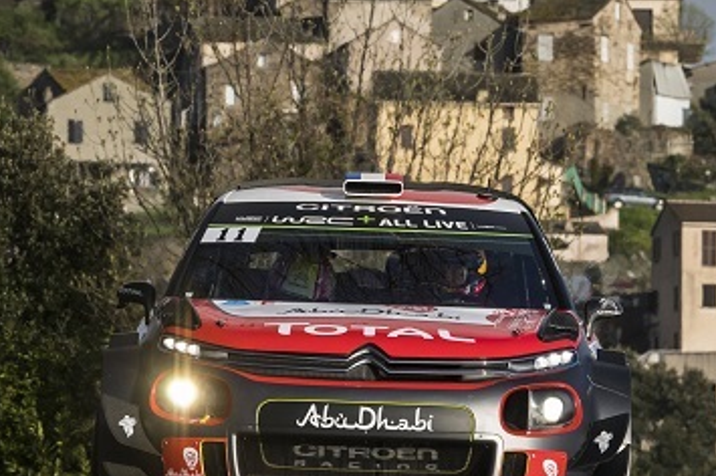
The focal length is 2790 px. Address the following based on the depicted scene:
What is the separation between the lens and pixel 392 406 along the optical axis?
11.4 m

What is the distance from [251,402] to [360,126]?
70.6 feet

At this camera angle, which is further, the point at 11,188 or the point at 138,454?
the point at 11,188

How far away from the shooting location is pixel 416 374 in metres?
11.5

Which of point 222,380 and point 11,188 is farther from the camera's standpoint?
point 11,188

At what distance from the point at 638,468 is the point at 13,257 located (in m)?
34.2

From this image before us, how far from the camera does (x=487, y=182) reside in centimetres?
2964

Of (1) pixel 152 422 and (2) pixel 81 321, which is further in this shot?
(2) pixel 81 321

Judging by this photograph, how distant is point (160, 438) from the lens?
1164 cm

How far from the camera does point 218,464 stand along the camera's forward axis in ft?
37.9

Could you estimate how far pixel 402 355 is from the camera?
1150cm

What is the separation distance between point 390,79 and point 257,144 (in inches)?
170

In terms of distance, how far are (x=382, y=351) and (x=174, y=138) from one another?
62.9 feet

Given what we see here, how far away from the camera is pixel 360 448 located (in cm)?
1147

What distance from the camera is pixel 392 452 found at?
11.5 m

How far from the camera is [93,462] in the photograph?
479 inches

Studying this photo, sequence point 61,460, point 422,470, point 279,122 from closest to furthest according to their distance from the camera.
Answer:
point 422,470 < point 61,460 < point 279,122

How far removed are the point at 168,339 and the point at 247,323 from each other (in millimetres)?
342

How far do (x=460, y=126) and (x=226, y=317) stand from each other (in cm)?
1953

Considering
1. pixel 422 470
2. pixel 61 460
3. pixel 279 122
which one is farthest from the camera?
pixel 279 122

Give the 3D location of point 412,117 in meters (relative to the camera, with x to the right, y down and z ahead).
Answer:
(0.63, -1.40, 32.42)

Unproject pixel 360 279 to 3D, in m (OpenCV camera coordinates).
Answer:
(0.01, 0.19, 12.76)

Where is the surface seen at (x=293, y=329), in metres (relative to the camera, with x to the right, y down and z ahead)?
(-0.27, 0.38, 11.69)
